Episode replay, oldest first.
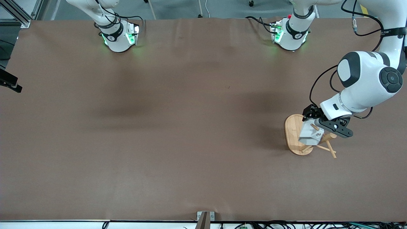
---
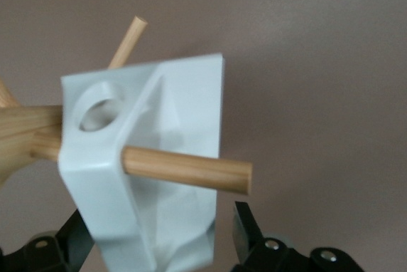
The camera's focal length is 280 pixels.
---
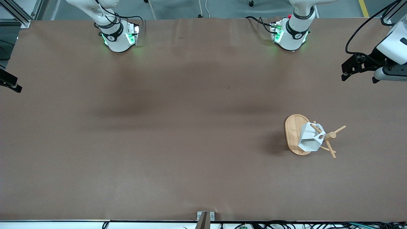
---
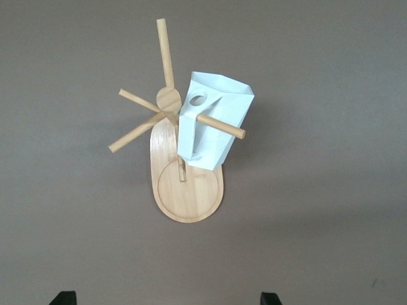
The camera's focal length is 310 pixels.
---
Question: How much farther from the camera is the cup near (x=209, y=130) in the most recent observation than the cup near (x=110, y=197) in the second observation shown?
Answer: 268 mm.

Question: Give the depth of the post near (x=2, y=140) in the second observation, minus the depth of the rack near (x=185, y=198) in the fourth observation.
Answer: -530 mm.

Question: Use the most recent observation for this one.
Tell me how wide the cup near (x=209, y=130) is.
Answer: ~74 mm.

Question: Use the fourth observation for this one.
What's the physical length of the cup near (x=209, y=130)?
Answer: ~116 mm.

